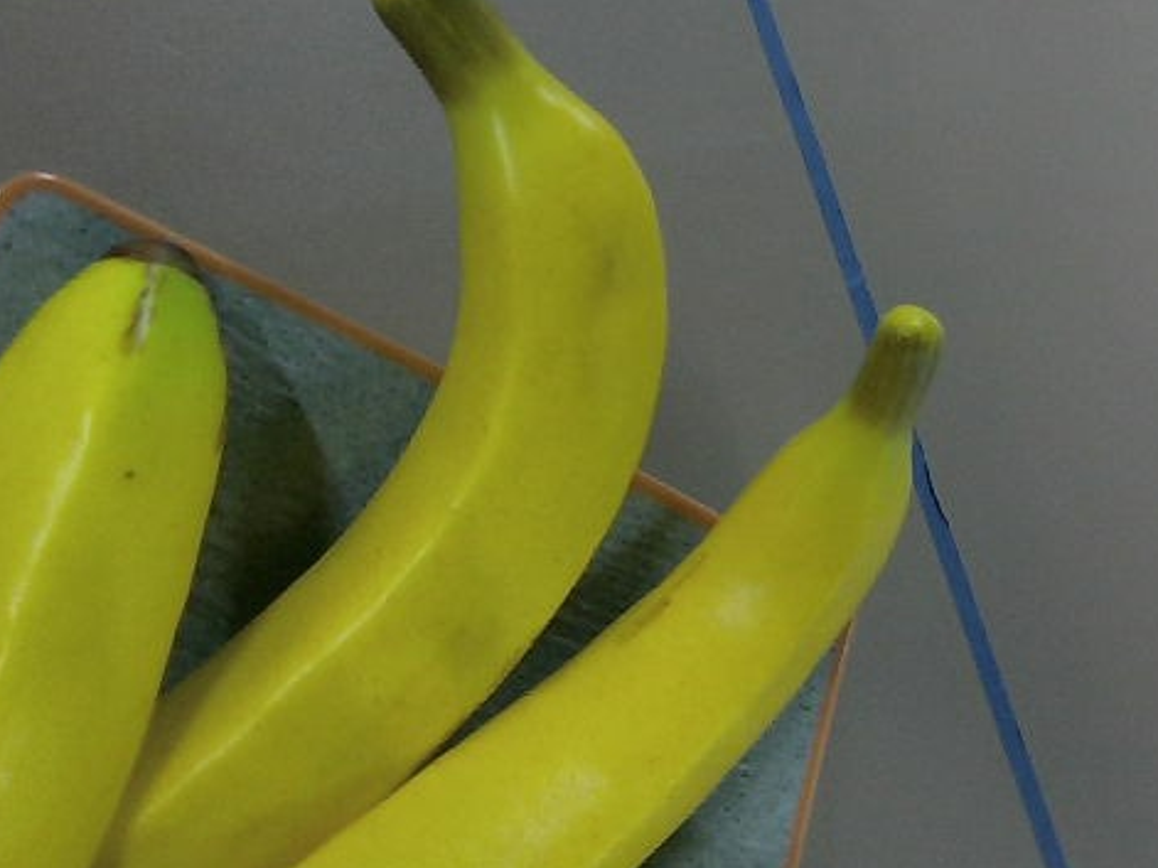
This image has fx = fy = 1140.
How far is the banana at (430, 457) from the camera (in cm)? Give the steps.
Physical size ≈ 14.1 cm
Edge pixels: (302, 856), (553, 77)
Size in the image = √((553 - 302)² + (856 - 77)²) = 818 px
Depth = focal length × physical size / size in the image = 1140 × 14.1 / 818 = 19.7 cm
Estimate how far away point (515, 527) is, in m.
0.199
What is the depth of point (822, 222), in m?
0.398
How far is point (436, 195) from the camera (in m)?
0.313
